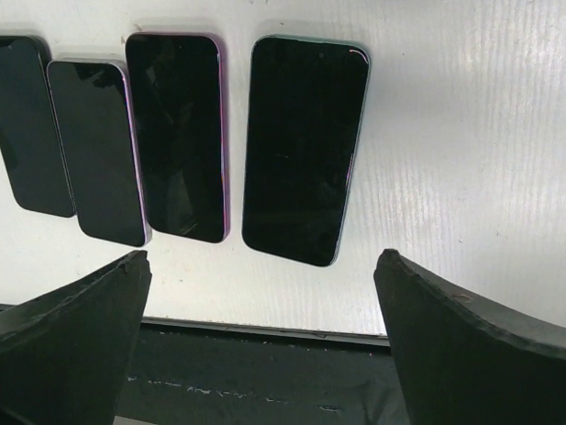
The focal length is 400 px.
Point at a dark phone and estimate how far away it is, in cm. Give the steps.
Pixel: (11, 57)
Edges: (6, 35), (36, 210)
Apparent size = sqrt((36 - 6)**2 + (210 - 35)**2) = 178 px
Physical size ~ 14.9 cm
Distance = focal length * physical size / apparent size = 400 * 14.9 / 178 = 33.5 cm
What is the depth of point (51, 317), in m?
0.084
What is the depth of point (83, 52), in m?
0.287
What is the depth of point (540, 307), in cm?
24.8
